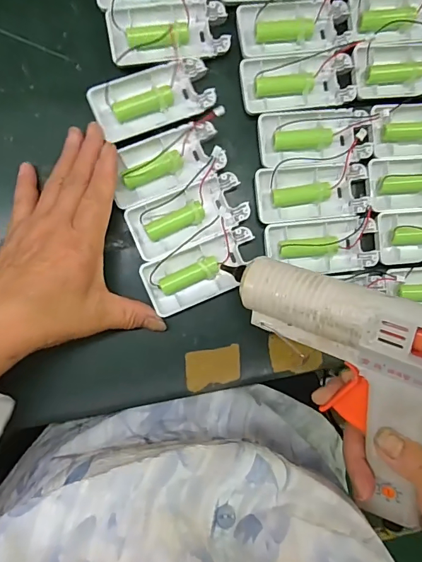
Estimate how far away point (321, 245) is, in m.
0.35
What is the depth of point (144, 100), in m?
0.34
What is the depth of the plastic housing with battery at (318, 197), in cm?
35.5
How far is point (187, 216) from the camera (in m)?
0.34
